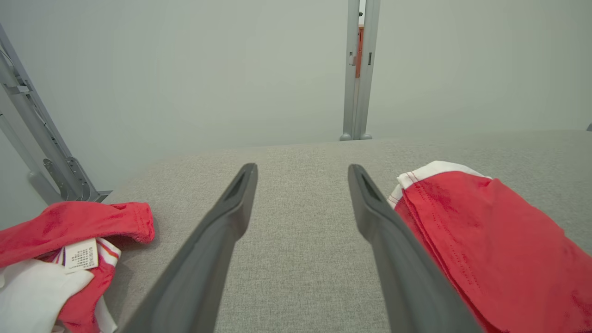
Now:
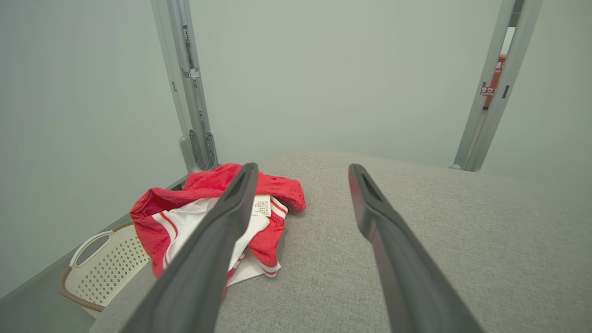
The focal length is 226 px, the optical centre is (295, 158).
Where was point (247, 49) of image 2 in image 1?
[89, 45]
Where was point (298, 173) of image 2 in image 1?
[162, 189]
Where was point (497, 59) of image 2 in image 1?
[357, 30]
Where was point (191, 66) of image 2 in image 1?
[19, 79]
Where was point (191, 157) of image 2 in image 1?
[54, 193]
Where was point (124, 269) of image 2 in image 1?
out of view
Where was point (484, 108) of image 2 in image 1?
[356, 76]
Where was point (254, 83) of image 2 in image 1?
[111, 86]
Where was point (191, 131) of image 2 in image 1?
[46, 161]
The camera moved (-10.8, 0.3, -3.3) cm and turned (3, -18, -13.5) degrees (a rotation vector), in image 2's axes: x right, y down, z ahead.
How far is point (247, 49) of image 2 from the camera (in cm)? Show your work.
Match in image 1: (89, 45)
Lens distortion: too large to triangulate
Depth by eye ≈ 80.1 cm
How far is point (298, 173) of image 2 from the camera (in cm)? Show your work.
Match in image 1: (162, 189)
Lens distortion: small
With the camera's turn undone = (162, 189) rotated by (-3, 18, 13.5) degrees = (240, 176)
Disparity in x = 240 - 298 = -58 px
Pixels from centre = 240 - 295 = -55 px
Depth = (focal length × move right - pixels from centre × move ahead) / disparity = (226 × (-10.8) - (-55) × (-3.3)) / (-58) = (-2440.8 - 181.5) / (-58) = -2622.3 / (-58) = 45.2 cm
